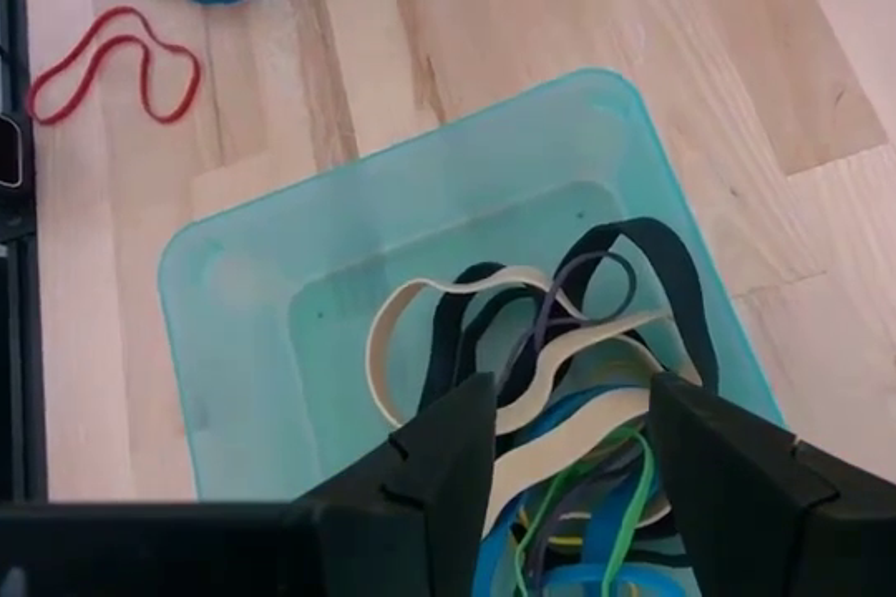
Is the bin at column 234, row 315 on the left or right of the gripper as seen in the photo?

left

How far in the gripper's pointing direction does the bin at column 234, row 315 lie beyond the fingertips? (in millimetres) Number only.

144

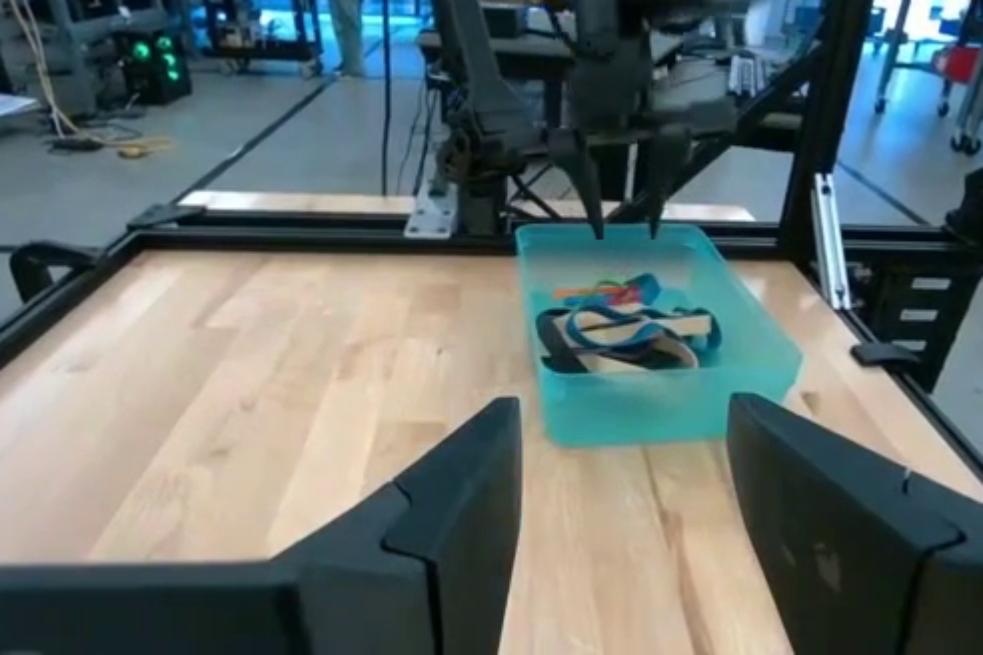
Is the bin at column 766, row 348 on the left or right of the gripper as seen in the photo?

right

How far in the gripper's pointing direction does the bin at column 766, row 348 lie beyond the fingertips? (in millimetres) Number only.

351

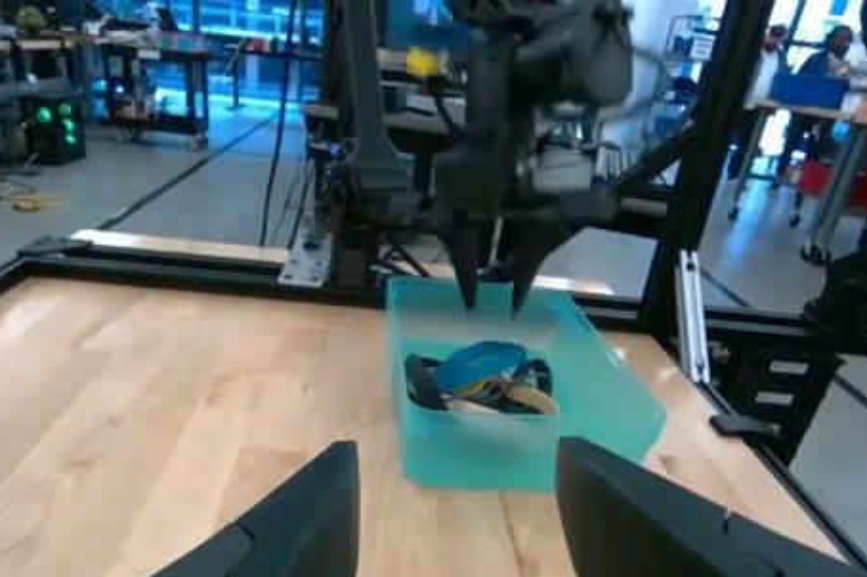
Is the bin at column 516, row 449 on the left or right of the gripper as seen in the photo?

right

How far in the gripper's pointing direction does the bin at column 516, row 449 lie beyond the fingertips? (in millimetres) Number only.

275

